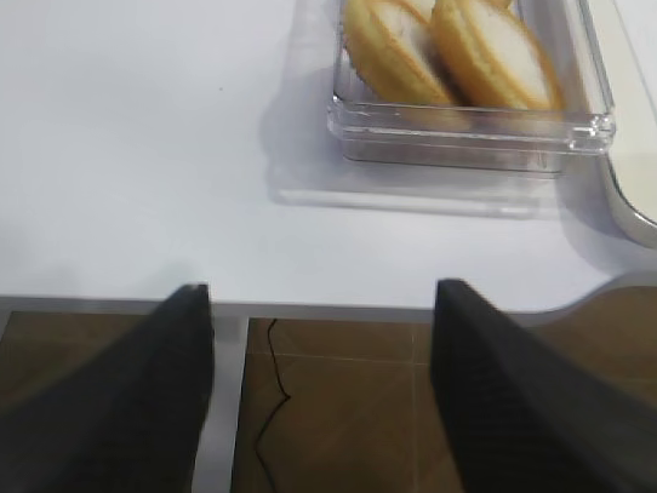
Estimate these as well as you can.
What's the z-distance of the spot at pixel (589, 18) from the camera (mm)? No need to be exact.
334mm
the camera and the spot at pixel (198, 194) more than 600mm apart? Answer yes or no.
No
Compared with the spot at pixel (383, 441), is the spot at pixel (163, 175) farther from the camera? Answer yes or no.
No
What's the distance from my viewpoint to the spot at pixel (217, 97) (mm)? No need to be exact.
367mm
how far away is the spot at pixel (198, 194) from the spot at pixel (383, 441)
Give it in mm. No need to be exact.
805mm
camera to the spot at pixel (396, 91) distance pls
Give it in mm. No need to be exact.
304mm
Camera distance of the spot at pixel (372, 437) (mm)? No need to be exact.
1034mm
